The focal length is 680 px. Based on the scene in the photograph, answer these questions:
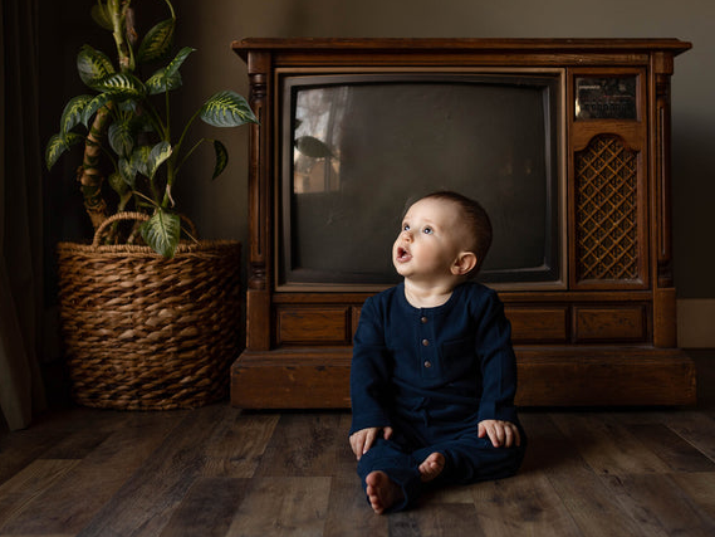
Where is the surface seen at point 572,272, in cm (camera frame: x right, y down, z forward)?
(53, 1, 167)

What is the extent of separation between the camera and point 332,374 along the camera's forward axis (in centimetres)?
166

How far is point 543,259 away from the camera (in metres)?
1.70

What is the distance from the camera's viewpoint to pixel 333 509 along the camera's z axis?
3.61 feet

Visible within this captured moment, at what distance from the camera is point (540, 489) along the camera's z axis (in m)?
1.16

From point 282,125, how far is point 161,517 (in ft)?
3.15

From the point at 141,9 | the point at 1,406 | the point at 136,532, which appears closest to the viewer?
the point at 136,532

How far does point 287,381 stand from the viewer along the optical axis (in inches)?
65.6

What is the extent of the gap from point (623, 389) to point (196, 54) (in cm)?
170

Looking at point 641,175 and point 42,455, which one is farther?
point 641,175

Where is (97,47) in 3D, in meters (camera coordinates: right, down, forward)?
(-0.85, -0.73, 2.28)

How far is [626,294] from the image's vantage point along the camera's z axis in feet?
5.46

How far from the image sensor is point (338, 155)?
169 cm

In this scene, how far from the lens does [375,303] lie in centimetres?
139

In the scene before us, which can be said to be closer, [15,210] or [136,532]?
[136,532]

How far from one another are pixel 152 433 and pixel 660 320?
1.23 m

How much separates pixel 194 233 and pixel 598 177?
3.46 feet

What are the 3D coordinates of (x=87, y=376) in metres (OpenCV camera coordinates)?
(-0.67, 0.27, 1.74)

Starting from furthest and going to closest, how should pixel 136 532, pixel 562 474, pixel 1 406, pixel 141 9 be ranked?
pixel 141 9 > pixel 1 406 > pixel 562 474 > pixel 136 532

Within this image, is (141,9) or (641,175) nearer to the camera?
(641,175)

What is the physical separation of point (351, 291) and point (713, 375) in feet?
3.68

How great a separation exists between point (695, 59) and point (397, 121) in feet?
4.11

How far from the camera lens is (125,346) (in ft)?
5.56
